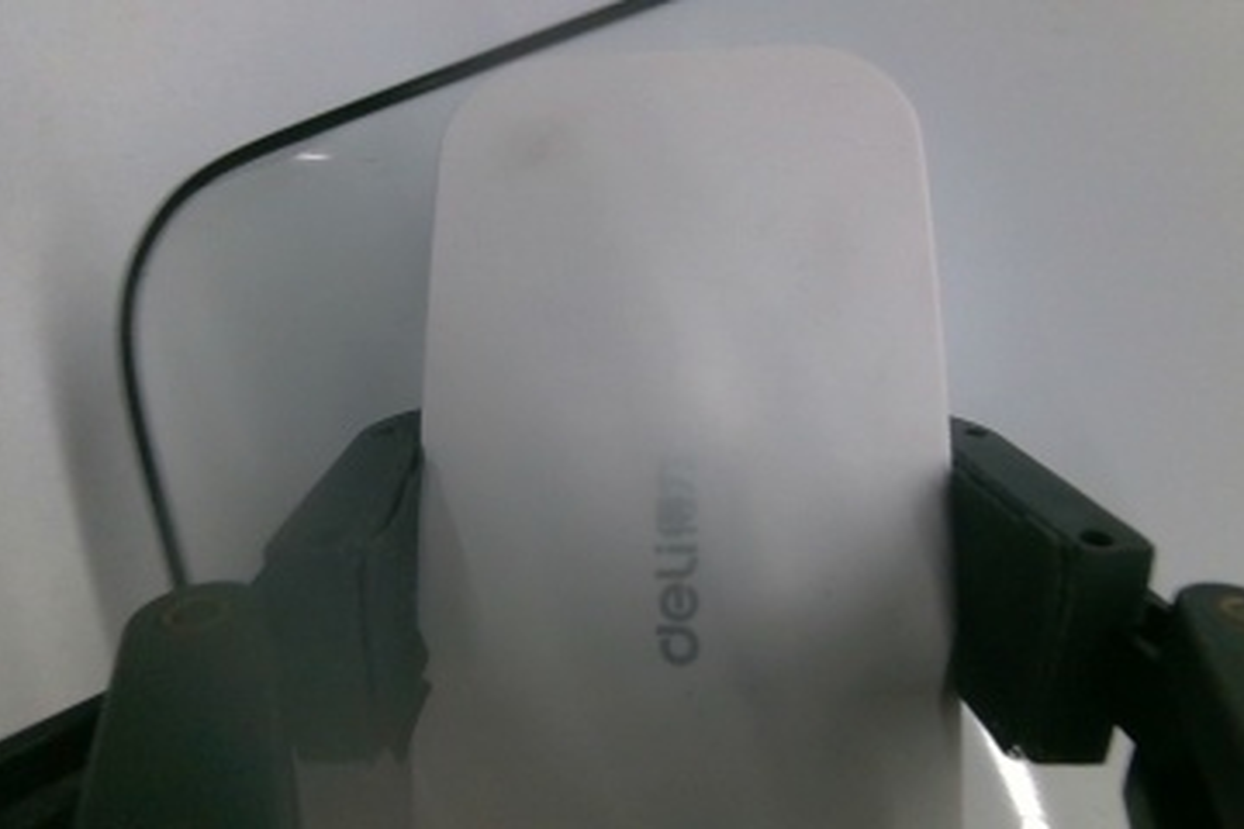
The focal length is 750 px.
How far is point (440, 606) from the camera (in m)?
0.08
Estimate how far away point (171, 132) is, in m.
0.17
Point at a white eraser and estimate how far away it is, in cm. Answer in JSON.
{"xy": [685, 544], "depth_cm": 8.0}
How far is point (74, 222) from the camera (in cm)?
15.3
